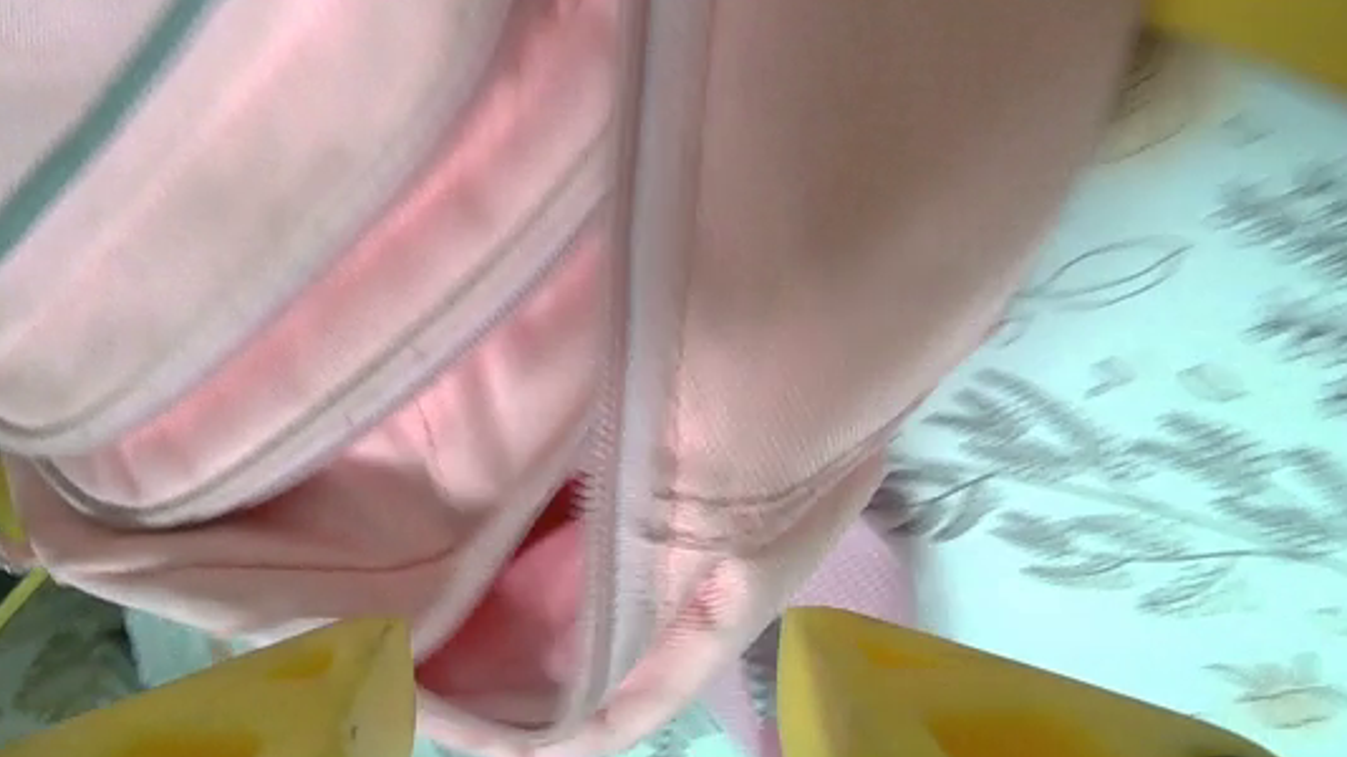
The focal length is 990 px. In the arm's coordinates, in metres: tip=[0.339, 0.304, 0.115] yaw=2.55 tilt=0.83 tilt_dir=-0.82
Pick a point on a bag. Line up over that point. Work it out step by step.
Bag: at (442, 140)
Spot straight below the gripper: (1036, 383)
Error right in the picture ≈ -0.078 m
Error up in the picture ≈ 0.038 m
Picture right, in the arm's axes = (cos(yaw), sin(yaw)) = (cos(2.55), sin(2.55)) = (-0.830, 0.558)
Picture up, in the arm's axes = (-sin(yaw), cos(yaw)) = (-0.558, -0.830)
Move = error right × picture right + error up × picture up = -0.078 × (-0.830, 0.558) + 0.038 × (-0.558, -0.830) = (0.044, -0.075) m
Goal = tip + move = (0.339, 0.304) + (0.044, -0.075) = (0.383, 0.229) m
Length of the move = √(0.044² + (-0.075)²) = 0.087 m
Lined up already (within 0.02 m)? 0.087 ≥ 0.02, so no
